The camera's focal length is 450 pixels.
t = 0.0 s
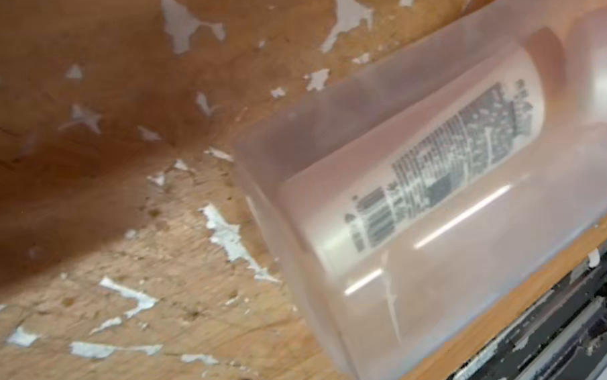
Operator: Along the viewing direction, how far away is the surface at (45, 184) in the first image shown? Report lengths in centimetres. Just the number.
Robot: 12.5
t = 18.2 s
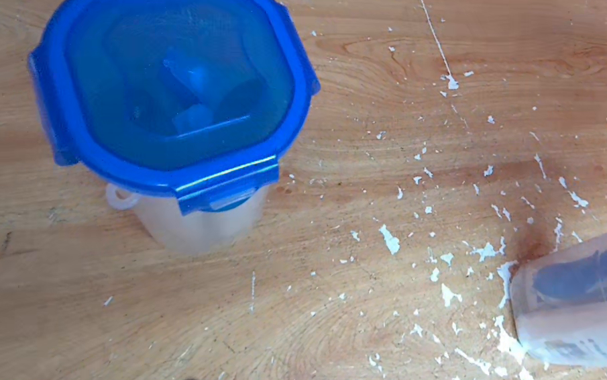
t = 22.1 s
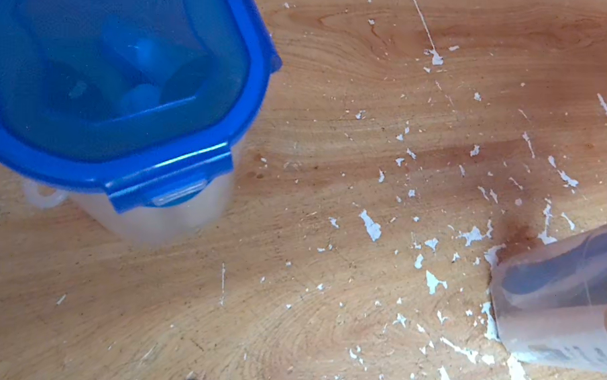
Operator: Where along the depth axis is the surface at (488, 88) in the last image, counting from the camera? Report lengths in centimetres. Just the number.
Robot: 34.1
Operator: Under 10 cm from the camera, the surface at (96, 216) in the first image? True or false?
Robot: false
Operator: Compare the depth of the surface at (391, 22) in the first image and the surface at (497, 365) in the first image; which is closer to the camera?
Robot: surface at (391, 22) in the first image
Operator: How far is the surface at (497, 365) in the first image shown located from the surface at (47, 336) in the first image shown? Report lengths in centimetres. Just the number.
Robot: 23.0
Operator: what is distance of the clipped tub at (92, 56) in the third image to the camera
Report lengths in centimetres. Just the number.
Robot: 14.5
